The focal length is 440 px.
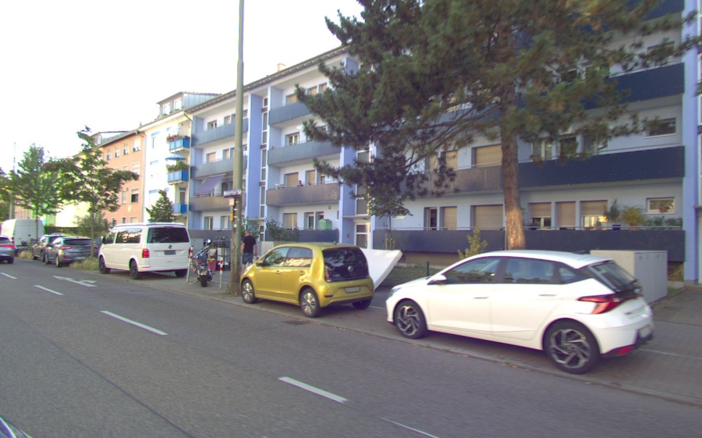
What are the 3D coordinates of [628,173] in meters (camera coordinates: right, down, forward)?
(9.86, -1.56, 15.34)

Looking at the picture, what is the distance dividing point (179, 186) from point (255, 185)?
11036mm

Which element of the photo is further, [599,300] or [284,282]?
[284,282]

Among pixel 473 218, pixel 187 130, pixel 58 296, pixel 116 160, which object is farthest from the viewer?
pixel 116 160

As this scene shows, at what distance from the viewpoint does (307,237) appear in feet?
91.2

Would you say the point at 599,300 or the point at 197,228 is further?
the point at 197,228

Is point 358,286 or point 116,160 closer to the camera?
point 358,286

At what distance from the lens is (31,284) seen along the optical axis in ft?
47.5

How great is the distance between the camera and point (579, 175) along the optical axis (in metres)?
16.4

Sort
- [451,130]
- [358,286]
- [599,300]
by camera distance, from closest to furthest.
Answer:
1. [599,300]
2. [358,286]
3. [451,130]

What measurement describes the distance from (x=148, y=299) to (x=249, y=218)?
21.6 m

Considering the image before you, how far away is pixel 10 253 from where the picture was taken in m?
22.2

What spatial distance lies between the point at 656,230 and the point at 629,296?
12.5 metres

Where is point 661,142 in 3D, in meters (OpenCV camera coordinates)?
(11.23, -2.70, 15.57)

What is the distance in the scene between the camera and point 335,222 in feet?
90.2

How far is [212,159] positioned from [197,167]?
1760 millimetres

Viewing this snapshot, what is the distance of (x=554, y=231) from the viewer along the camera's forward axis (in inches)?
713

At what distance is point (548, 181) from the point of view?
17.3 meters

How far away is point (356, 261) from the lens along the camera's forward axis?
9.38m

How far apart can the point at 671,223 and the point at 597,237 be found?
7.60ft

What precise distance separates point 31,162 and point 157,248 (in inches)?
805

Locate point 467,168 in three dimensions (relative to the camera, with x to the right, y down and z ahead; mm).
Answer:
(5622, -2384, 21108)

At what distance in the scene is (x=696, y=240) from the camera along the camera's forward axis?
13.9 meters
